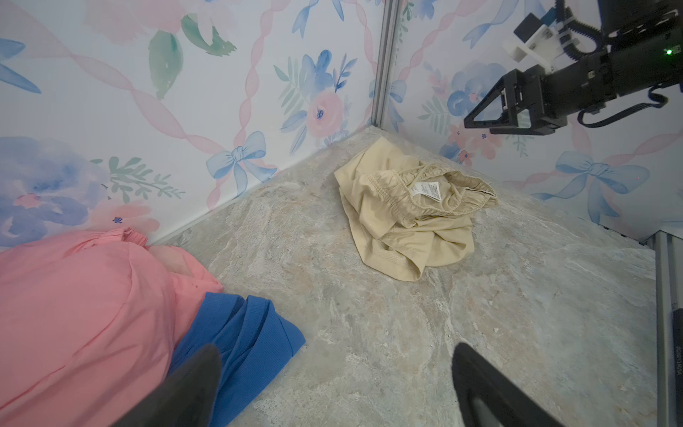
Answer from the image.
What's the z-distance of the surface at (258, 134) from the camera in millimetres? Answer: ~541 millimeters
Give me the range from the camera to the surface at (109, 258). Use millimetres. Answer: ~282 millimeters
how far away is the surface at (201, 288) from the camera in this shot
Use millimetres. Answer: ~358 millimeters
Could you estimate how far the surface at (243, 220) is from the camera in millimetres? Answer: ~498 millimeters
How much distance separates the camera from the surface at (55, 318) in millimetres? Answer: ~213 millimeters
